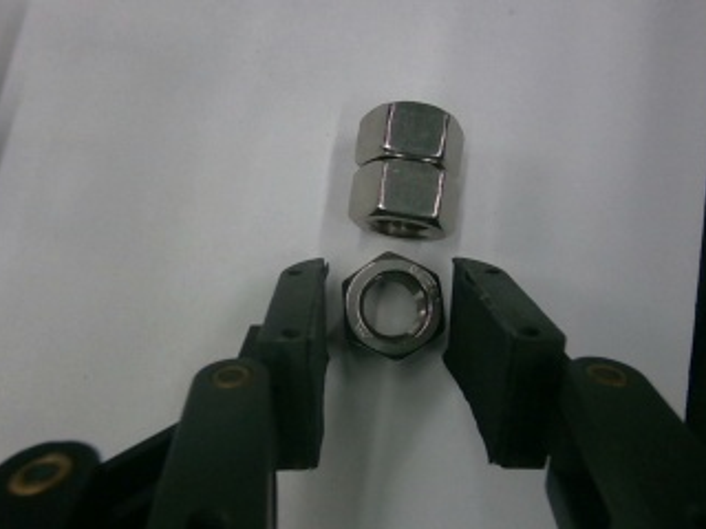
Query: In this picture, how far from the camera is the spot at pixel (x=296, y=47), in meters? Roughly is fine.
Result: Approx. 0.12 m.
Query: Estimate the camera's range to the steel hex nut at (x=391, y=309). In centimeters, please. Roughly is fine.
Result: Approx. 11 cm.
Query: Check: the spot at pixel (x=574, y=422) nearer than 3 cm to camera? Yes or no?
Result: No.
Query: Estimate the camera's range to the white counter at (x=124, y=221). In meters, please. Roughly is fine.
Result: Approx. 0.11 m.
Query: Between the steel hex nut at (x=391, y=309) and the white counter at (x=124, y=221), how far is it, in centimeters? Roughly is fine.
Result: Approx. 7 cm.
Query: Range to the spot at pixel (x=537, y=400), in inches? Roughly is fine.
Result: Approx. 3 in.
